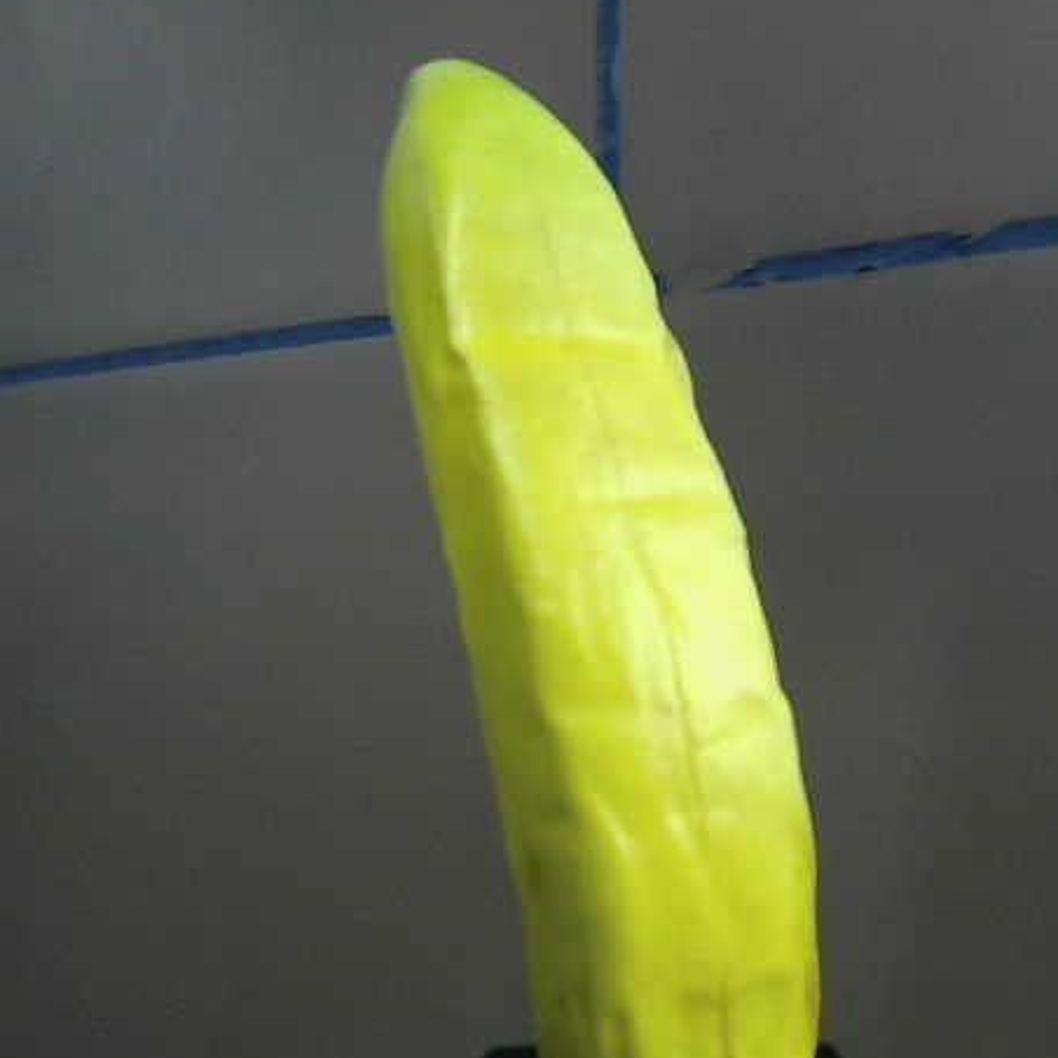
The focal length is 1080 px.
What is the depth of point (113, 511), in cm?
51.5
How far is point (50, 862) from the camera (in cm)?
50.2
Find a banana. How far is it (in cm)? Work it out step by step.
Location: (607, 626)
Edges: (461, 607), (746, 551)
Size in pixels = √((746 − 461)² + (607 − 551)²) = 290 px
Real size ≈ 3.8 cm
Distance = focal length × real size ÷ size in pixels = 1080 × 3.8 ÷ 290 = 14.2 cm
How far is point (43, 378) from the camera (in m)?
0.550
